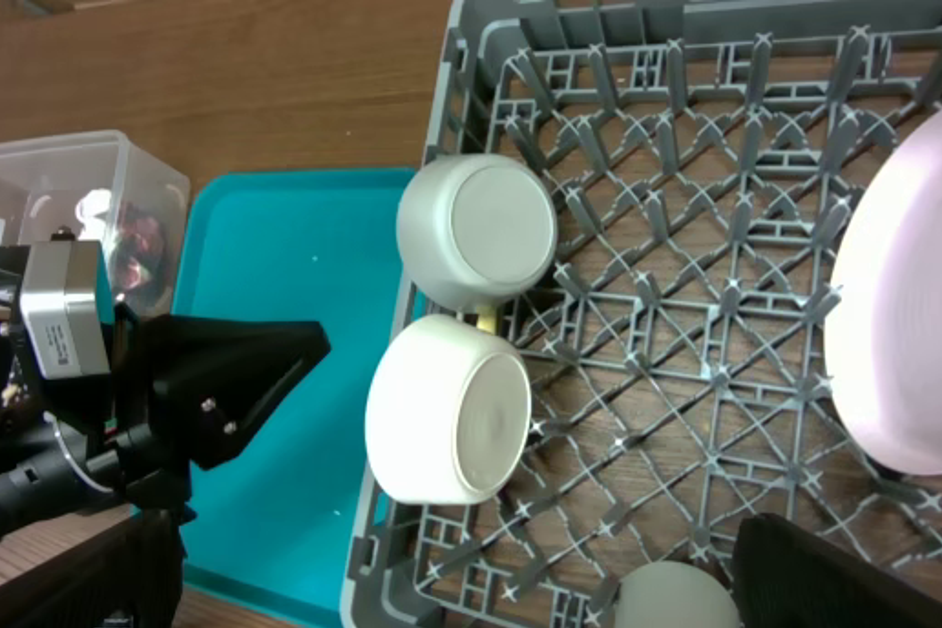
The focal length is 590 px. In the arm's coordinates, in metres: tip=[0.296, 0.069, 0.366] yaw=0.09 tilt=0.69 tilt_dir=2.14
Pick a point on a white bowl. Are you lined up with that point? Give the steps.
White bowl: pixel (448, 413)
Spot straight below the gripper: (638, 455)
Offset right in the picture ≈ -0.094 m
Offset up in the picture ≈ 0.027 m
Picture right, in the arm's axes = (cos(yaw), sin(yaw)) = (cos(0.09), sin(0.09)) = (0.996, 0.090)
Picture up, in the arm's axes = (-sin(yaw), cos(yaw)) = (-0.090, 0.996)
Move = offset right × picture right + offset up × picture up = -0.094 × (0.996, 0.090) + 0.027 × (-0.090, 0.996) = (-0.096, 0.018) m
New position = tip + move = (0.296, 0.069) + (-0.096, 0.018) = (0.200, 0.087) m
Distance to move = √((-0.096)² + 0.018²) = 0.098 m
Lined up (within 0.02 m)? 0.098 ≥ 0.02, so no
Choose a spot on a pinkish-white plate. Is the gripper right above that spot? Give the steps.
Pinkish-white plate: pixel (933, 336)
Spot straight below the gripper: (638, 455)
Offset right in the picture ≈ 0.158 m
Offset up in the picture ≈ 0.067 m
Picture right, in the arm's axes = (cos(yaw), sin(yaw)) = (cos(0.09), sin(0.09)) = (0.996, 0.090)
Picture up, in the arm's axes = (-sin(yaw), cos(yaw)) = (-0.090, 0.996)
Move = offset right × picture right + offset up × picture up = 0.158 × (0.996, 0.090) + 0.067 × (-0.090, 0.996) = (0.151, 0.081) m
New position = tip + move = (0.296, 0.069) + (0.151, 0.081) = (0.447, 0.150) m
Distance to move = √(0.151² + 0.081²) = 0.171 m
Lined up (within 0.02 m)? 0.171 ≥ 0.02, so no
